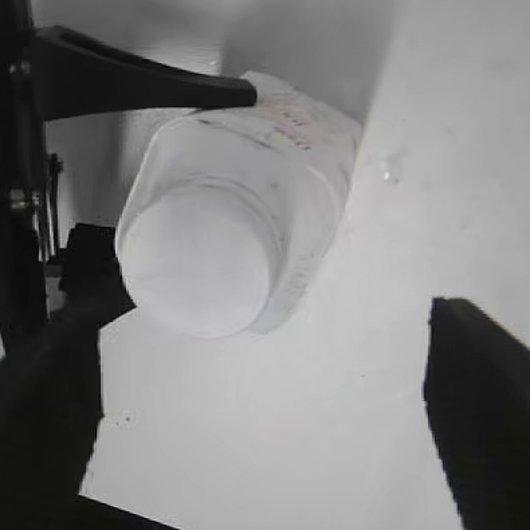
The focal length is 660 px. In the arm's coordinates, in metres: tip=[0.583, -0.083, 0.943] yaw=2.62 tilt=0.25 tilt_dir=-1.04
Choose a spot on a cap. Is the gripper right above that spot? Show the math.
Cap: pixel (199, 256)
Where the gripper would land: (311, 237)
Error right in the picture ≈ -0.024 m
Error up in the picture ≈ 0.001 m
Picture right, in the arm's axes = (cos(yaw), sin(yaw)) = (cos(2.62), sin(2.62)) = (-0.867, 0.498)
Picture up, in the arm's axes = (-sin(yaw), cos(yaw)) = (-0.498, -0.867)
Move = error right × picture right + error up × picture up = -0.024 × (-0.867, 0.498) + 0.001 × (-0.498, -0.867) = (0.020, -0.013) m
Target = tip + move = (0.583, -0.083) + (0.020, -0.013) = (0.603, -0.096) m
Length of the move = √(0.020² + (-0.013)²) = 0.024 m
Lined up (within 0.02 m)? 0.024 ≥ 0.02, so no
